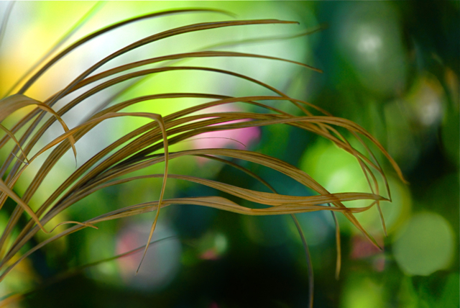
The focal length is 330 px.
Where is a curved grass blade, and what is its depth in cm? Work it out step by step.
Pixel: (106, 30)
Edges: (19, 91), (224, 11)
Apparent span = √((224 - 19)² + (91 - 11)²) = 220 px
True span ≈ 16.0 cm
Distance from the camera = focal length · true span / apparent span = 330 · 16.0 / 220 = 24.0 cm
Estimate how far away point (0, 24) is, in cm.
30.6
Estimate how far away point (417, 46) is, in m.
0.314
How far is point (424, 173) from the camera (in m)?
0.313
